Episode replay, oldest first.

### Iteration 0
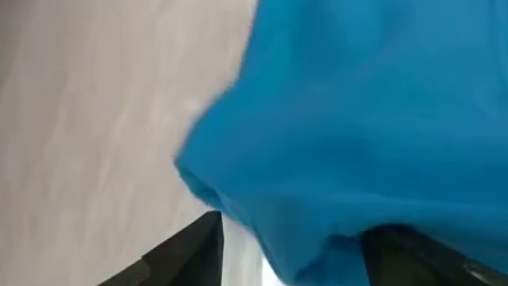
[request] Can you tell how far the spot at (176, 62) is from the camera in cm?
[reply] Approximately 26.1 cm.

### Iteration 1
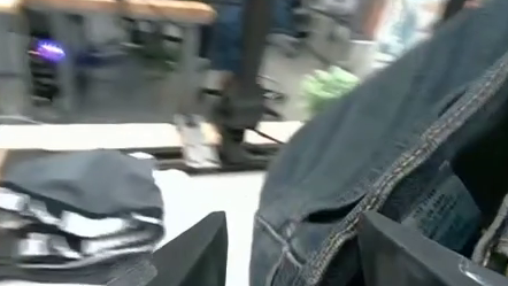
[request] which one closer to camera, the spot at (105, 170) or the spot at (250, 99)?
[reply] The closer one is the spot at (105, 170).

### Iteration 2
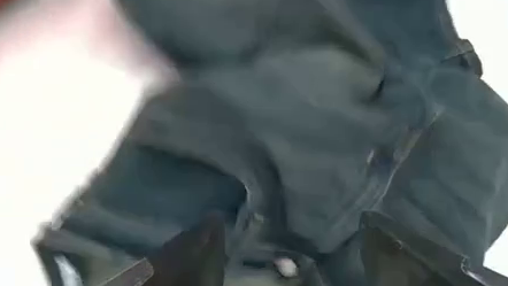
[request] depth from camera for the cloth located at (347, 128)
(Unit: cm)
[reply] Its depth is about 33.3 cm.
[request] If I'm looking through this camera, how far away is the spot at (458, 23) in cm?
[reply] That's 53.6 cm.
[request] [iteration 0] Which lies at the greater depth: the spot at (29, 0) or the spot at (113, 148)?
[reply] That would be the spot at (29, 0).
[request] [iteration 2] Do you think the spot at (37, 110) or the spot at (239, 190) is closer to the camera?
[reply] The spot at (239, 190) is closer to the camera.

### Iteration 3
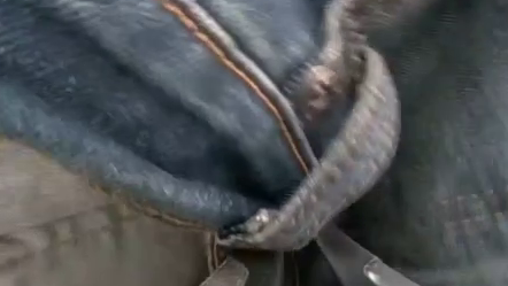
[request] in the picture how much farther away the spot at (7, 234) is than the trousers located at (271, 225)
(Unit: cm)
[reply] The gap is 2.7 cm.
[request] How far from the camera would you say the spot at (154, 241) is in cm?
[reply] 10.9 cm from the camera.
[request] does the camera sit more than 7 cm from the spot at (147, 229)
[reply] Yes
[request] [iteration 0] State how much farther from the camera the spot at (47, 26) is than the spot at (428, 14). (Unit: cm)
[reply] 10.5 cm more distance.

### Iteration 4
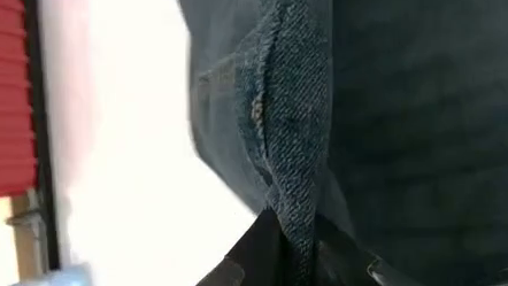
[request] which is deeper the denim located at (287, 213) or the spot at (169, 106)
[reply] That would be the spot at (169, 106).
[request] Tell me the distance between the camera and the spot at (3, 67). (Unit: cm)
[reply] Approximately 45.2 cm.
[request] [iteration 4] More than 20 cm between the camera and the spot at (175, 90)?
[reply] Yes
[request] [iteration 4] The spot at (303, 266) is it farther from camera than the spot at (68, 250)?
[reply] No
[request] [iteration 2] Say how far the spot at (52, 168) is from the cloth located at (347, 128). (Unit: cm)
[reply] Somewhere around 28.5 cm.
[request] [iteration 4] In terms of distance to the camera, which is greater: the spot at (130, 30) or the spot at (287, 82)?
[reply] The spot at (130, 30) is further away.
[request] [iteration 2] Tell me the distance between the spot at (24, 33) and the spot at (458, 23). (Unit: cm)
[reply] About 55.7 cm, straight-line.
